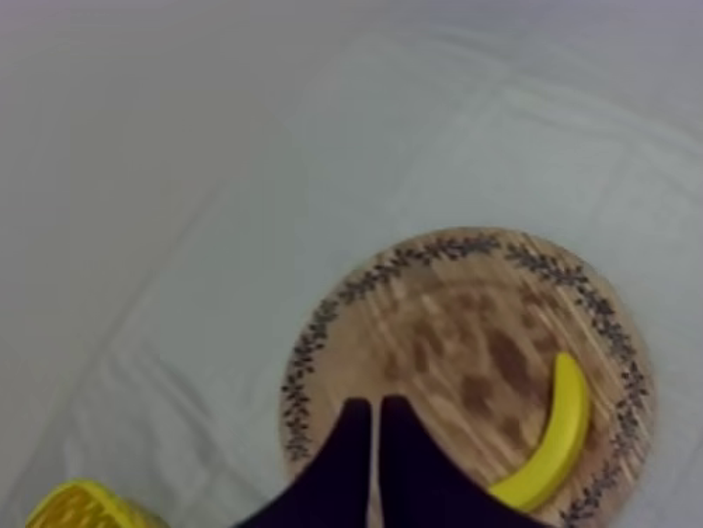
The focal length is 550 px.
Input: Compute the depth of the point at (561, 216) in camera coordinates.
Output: 47.2 cm.
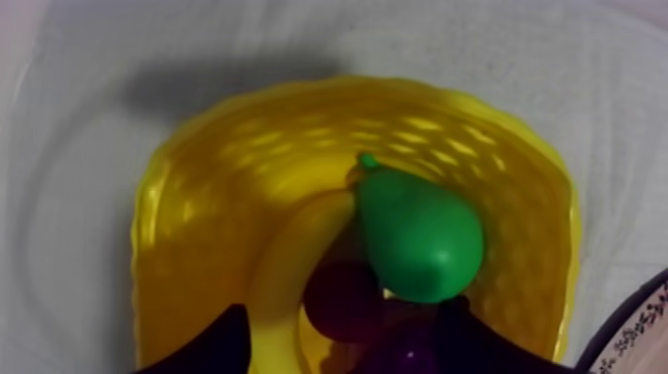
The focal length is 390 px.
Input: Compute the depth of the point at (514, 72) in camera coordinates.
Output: 22.1 cm.
